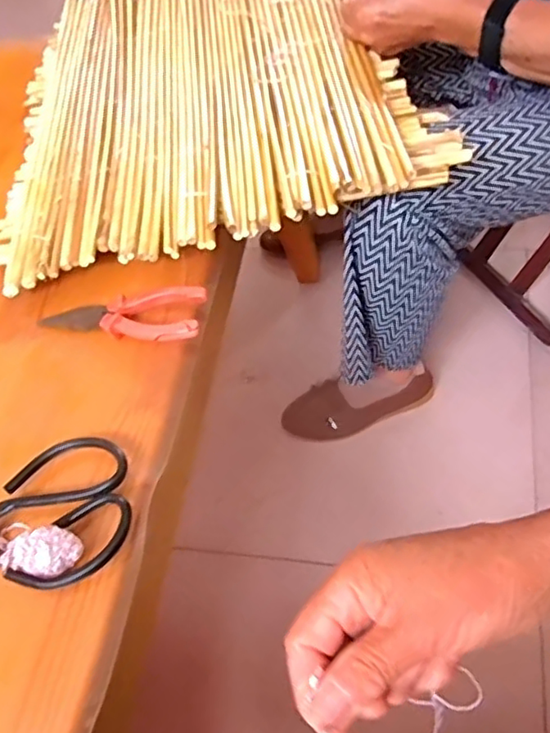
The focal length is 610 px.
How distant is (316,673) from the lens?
9.53 inches

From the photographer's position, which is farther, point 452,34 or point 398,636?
point 452,34

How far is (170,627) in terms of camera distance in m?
0.794

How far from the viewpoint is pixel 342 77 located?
63.1 centimetres

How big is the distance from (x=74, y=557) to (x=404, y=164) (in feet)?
1.328

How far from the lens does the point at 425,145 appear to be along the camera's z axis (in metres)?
0.563

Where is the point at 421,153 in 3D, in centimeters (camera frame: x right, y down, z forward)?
(13.4, -19.4, 55.6)

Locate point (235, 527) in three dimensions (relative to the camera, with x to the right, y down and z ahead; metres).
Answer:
(-0.055, 0.233, 0.883)

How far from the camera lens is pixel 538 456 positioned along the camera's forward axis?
0.858 m

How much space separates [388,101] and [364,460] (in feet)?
1.555

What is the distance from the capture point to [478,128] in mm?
591

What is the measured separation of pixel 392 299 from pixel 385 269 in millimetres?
47

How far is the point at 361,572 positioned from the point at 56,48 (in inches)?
31.47

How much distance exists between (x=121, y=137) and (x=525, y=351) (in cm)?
64.9

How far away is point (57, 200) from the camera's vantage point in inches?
24.21

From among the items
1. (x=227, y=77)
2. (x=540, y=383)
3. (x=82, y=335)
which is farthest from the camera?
(x=540, y=383)

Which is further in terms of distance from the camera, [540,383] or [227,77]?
[540,383]

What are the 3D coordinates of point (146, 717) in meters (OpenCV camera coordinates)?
(-0.151, 0.417, 0.725)

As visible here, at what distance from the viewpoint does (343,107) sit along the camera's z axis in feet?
1.961

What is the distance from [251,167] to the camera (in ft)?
1.914

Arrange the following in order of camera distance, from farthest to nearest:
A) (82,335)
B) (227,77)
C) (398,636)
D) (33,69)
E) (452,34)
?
(33,69) > (227,77) > (452,34) > (82,335) > (398,636)

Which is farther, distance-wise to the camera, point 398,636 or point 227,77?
point 227,77

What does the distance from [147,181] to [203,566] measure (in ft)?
1.689
